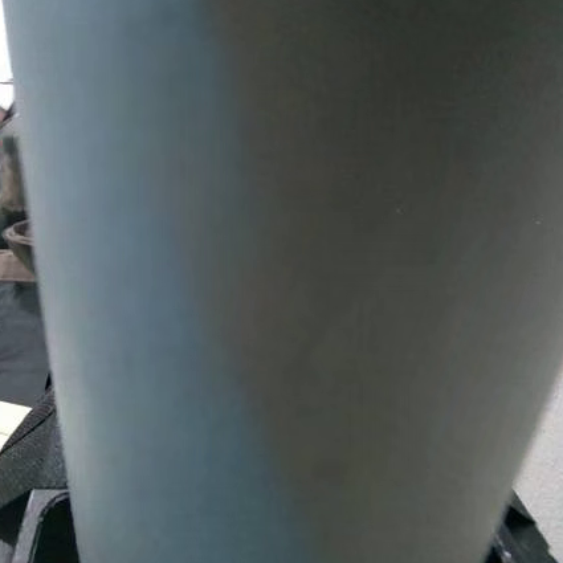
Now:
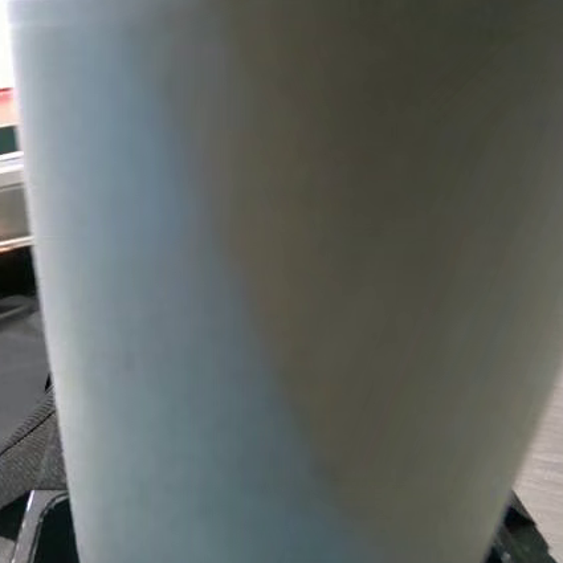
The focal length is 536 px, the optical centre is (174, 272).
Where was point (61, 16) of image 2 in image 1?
moved
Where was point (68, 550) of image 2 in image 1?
on the gripper
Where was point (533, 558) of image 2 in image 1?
on the gripper
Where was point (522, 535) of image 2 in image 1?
on the gripper
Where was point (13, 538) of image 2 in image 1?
on the gripper
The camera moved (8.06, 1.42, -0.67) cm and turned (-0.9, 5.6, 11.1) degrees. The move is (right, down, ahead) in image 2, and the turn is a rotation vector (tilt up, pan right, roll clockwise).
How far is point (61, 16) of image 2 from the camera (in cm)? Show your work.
Match in image 1: it moved, so can't triangulate
Estimated depth ≈ 4.4 cm
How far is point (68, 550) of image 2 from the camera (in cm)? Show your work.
Match in image 1: it moves with the camera, so can't triangulate
Estimated depth ≈ 6.7 cm
